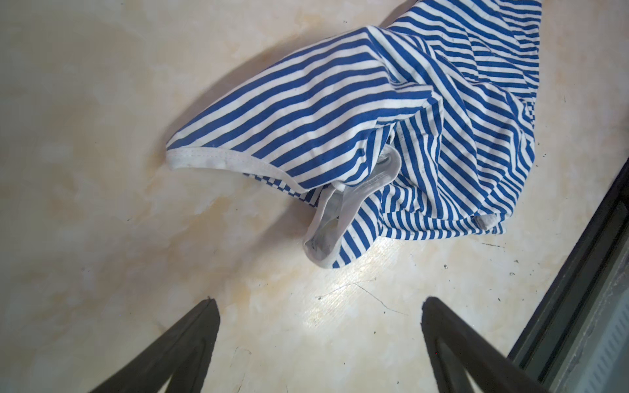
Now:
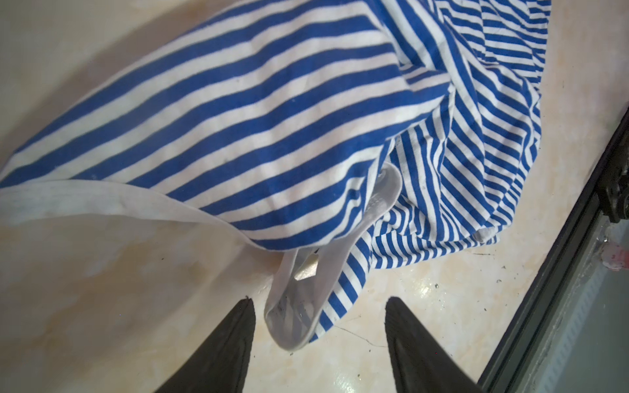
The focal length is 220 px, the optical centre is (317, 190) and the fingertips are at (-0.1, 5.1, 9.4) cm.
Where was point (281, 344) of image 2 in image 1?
[312, 260]
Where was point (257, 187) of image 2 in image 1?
[304, 145]
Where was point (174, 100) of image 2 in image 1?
[262, 100]
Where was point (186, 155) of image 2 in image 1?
[265, 130]
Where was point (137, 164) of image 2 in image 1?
[237, 138]
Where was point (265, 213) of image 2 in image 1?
[308, 160]
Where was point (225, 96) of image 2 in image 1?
[289, 97]
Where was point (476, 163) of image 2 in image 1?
[470, 157]
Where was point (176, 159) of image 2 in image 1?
[259, 133]
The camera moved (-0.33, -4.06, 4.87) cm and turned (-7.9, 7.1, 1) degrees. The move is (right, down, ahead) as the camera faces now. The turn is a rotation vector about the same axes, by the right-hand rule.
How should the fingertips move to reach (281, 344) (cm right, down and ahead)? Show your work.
Same point in image 1: (312, 260)
Lens distortion: small
Corrected for the turn = (312, 260) rotated by (7.9, -7.1, -1) degrees = (286, 229)
Disparity in y = 229 - 344 = -115 px
Pixels from centre = 229 - 190 = 39 px
Depth = (focal length * move down - pixels from centre * move ahead) / disparity = (220 * (-4.06) - 39 * 4.87) / (-115) = (-893.2 - 189.93) / (-115) = -1083.13 / (-115) = 9.4 cm
Right of the camera ~ -1.5 cm
Down from the camera ~ 6.1 cm
From the fingertips = (right, down, depth) - fingertips = (-1.5, 6.1, 9.4) - (-0.1, 5.1, 9.4) = (-1.4, 1.0, 0.0) cm
Between the fingers? yes
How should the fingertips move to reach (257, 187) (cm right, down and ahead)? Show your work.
Same point in image 1: (304, 145)
Lens distortion: small
Corrected for the turn = (304, 145) rotated by (7.9, -7.1, -1) degrees = (274, 112)
Disparity in y = 112 - 187 = -75 px
Pixels from centre = 112 - 190 = -78 px
Depth = (focal length * move down - pixels from centre * move ahead) / disparity = (220 * (-4.06) - (-78) * 4.87) / (-75) = (-893.2 - (-379.86)) / (-75) = -513.34 / (-75) = 6.8 cm
Right of the camera = (x - centre x) * depth / focal length = (257 - 317) * 6.8 / 220 = -1.9 cm
Down from the camera = (y - centre y) * depth / focal length = (187 - 190) * 6.8 / 220 = -0.1 cm
From the fingertips = (right, down, depth) - fingertips = (-1.9, -0.1, 6.8) - (-0.1, 5.1, 9.4) = (-1.8, -5.2, -2.6) cm
Between the fingers? no
